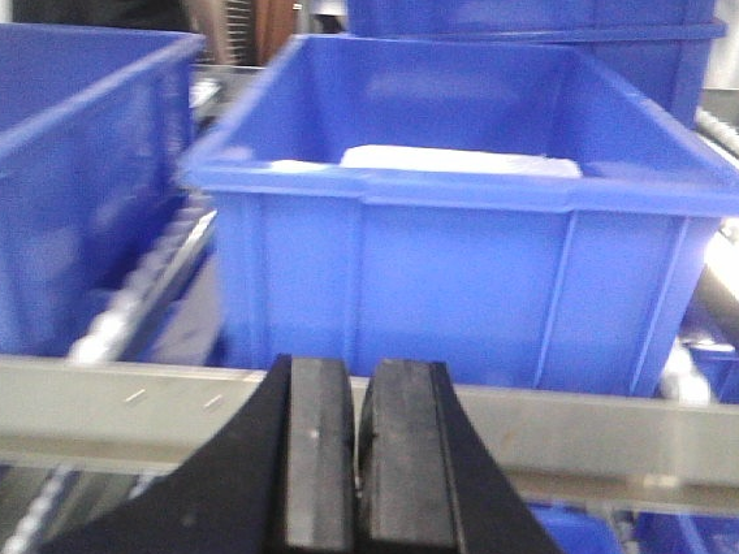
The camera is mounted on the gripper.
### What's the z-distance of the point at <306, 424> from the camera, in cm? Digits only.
9.5

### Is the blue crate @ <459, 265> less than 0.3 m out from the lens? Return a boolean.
False

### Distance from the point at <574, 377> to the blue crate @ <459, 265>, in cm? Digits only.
12.8

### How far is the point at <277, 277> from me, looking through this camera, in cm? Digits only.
43.9

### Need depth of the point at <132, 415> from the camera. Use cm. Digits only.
47.1

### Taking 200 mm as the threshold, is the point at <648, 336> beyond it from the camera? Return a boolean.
True

